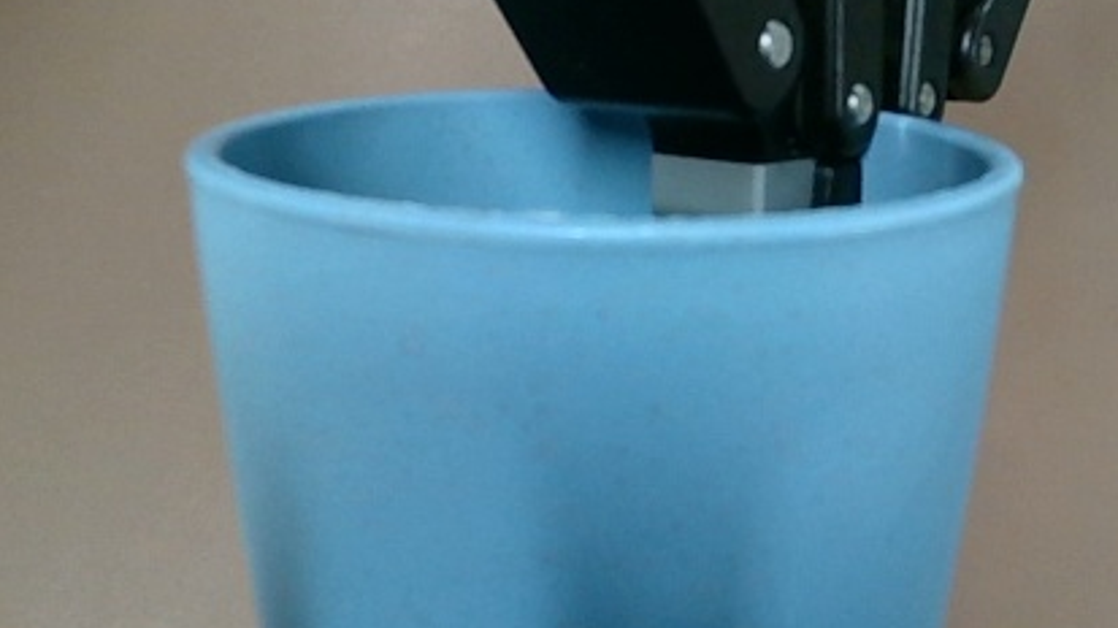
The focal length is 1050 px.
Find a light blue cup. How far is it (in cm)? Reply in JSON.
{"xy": [607, 480], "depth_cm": 8.4}
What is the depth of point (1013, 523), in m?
0.523
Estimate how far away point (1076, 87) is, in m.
0.655
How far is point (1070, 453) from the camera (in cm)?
54.4
